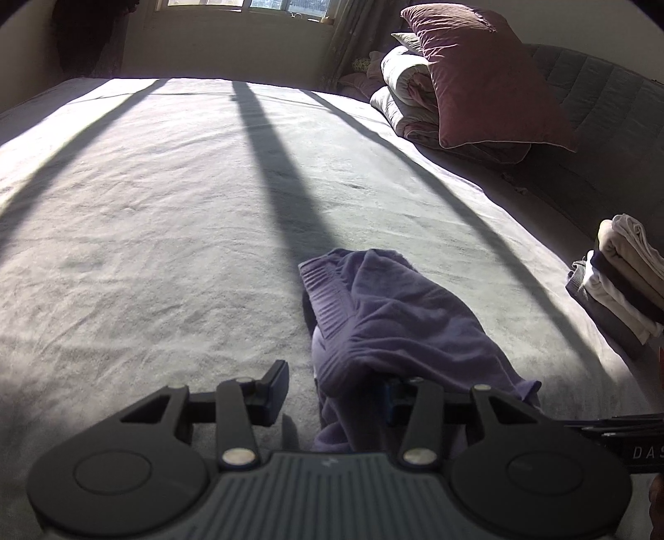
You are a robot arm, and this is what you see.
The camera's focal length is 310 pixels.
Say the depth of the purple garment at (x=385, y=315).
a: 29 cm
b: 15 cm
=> b
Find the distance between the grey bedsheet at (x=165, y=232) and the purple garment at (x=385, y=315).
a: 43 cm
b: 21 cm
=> b
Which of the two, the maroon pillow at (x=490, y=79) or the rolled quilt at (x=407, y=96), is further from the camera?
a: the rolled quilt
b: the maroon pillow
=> a
